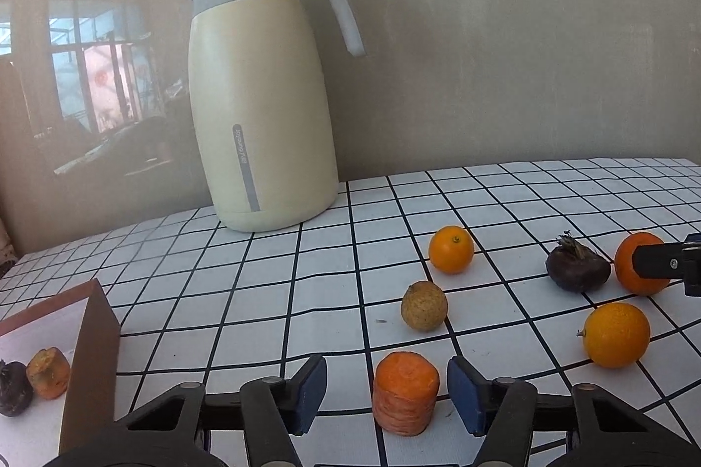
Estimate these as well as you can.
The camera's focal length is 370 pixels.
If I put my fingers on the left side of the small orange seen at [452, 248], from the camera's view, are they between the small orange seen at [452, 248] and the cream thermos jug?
Yes
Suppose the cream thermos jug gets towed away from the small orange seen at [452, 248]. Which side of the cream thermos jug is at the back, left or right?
Right
